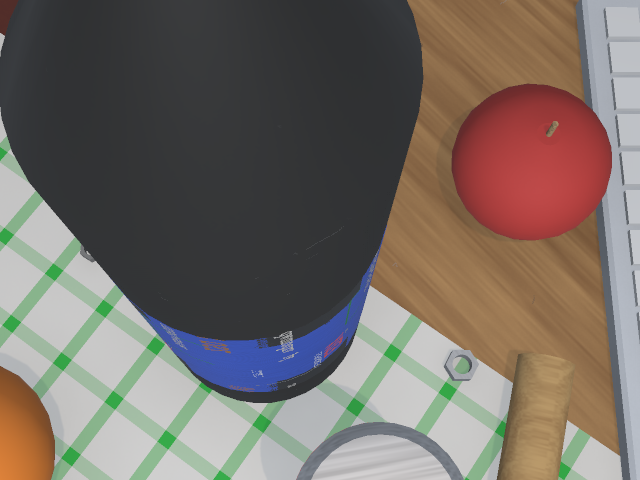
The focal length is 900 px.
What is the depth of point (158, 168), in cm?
15.6
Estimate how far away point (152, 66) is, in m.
0.141
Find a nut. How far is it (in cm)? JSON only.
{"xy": [470, 360], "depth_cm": 39.8}
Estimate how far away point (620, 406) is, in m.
0.392
